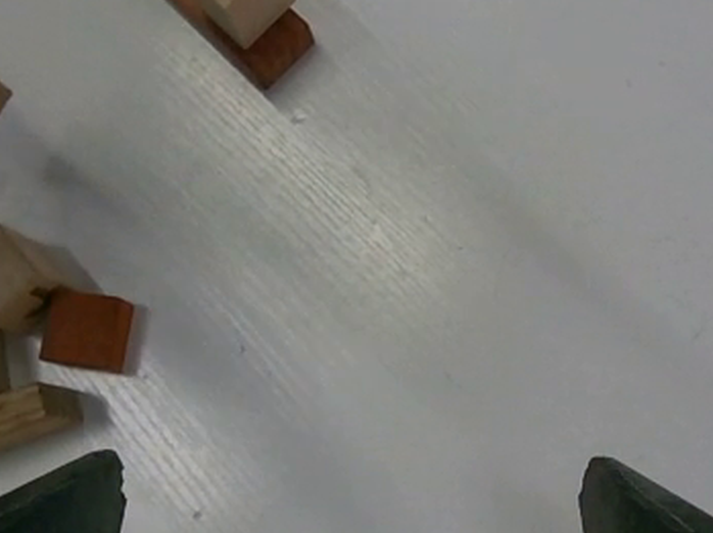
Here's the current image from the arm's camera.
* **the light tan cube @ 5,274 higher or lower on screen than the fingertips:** higher
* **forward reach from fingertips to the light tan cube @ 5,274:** 14.4 centimetres
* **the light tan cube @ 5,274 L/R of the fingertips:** left
